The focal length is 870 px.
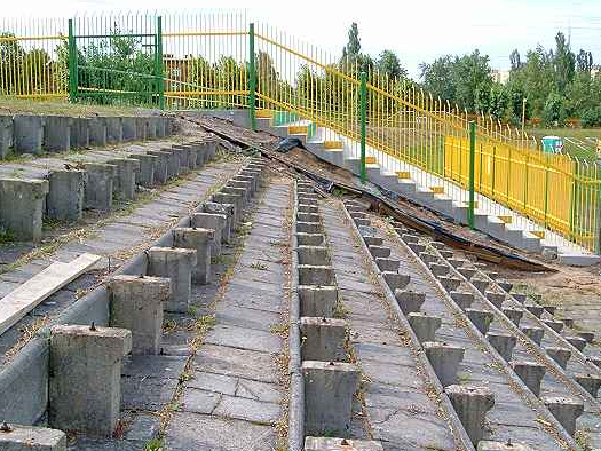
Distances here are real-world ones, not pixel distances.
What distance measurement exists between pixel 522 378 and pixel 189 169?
6.09 meters

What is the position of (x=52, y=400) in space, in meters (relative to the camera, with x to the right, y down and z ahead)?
(-0.94, 0.66, 3.29)

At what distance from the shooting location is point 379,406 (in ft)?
14.2

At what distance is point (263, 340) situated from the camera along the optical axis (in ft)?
15.6

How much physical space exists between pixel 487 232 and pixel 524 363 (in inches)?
387

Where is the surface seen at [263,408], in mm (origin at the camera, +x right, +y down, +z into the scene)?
(-157, 783, 3712)

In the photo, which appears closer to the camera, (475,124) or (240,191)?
(240,191)

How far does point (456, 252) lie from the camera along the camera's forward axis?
14735 mm

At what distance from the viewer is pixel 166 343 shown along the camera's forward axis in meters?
4.42

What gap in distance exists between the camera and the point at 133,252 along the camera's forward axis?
5326 millimetres

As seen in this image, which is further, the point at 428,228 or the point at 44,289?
the point at 428,228

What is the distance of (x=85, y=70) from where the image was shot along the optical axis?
54.9 ft

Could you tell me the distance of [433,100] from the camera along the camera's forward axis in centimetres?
1665

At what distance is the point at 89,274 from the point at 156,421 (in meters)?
1.48

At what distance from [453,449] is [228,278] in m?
2.55

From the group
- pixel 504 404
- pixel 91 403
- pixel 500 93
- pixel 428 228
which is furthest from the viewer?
pixel 500 93

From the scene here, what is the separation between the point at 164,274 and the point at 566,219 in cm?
1288

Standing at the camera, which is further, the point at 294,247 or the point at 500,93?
the point at 500,93

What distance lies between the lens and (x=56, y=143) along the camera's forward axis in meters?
8.44

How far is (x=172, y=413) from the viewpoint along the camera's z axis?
11.6ft

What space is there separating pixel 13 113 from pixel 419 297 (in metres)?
4.49

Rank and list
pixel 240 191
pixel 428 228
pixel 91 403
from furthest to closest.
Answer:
pixel 428 228 > pixel 240 191 > pixel 91 403

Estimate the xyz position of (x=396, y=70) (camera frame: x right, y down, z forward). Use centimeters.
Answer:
(445, -718, 4015)
